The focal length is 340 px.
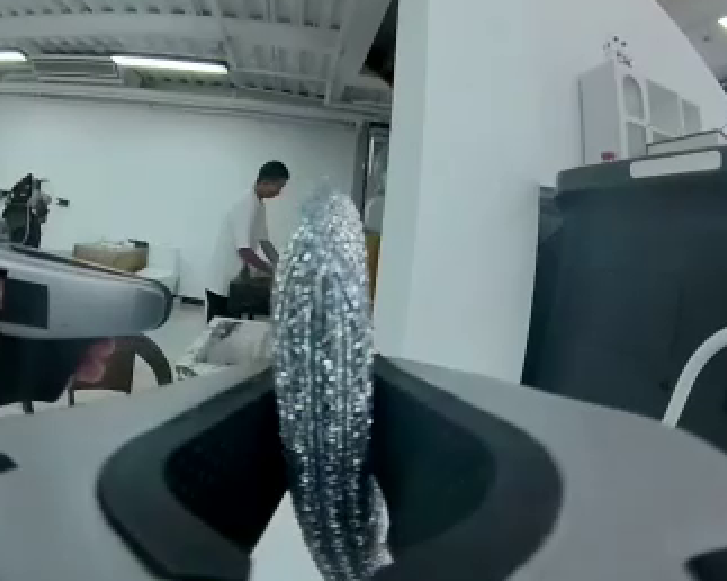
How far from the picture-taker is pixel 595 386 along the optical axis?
0.531m

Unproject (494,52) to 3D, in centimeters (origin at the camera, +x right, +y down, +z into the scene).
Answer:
(25.6, -42.0, 50.3)

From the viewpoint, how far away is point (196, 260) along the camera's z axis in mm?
3992

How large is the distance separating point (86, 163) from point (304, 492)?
16.782 ft

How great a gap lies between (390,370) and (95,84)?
16.750 feet

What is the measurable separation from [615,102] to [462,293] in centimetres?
166.9

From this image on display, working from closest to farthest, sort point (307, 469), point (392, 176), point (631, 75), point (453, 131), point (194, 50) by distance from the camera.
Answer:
1. point (307, 469)
2. point (453, 131)
3. point (392, 176)
4. point (631, 75)
5. point (194, 50)

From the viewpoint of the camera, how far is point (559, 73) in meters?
1.448

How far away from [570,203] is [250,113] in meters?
4.147

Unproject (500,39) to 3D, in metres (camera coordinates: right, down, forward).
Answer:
(0.277, -0.453, 0.501)

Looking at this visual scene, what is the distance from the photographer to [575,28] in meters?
1.393

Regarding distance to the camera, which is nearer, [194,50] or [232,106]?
[194,50]

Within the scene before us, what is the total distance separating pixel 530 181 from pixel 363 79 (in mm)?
3048

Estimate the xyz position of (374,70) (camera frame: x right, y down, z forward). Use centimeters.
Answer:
(14.2, -205.1, 274.0)

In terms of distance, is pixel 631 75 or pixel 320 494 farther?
pixel 631 75

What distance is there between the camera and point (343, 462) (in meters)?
0.090

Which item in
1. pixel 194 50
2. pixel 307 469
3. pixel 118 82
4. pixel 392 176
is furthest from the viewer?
pixel 118 82

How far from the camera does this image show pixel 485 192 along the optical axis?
54.6 centimetres

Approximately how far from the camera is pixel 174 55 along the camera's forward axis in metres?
2.426

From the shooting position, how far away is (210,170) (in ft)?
12.362

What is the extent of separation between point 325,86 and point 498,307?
377.7cm

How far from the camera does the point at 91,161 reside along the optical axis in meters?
3.381
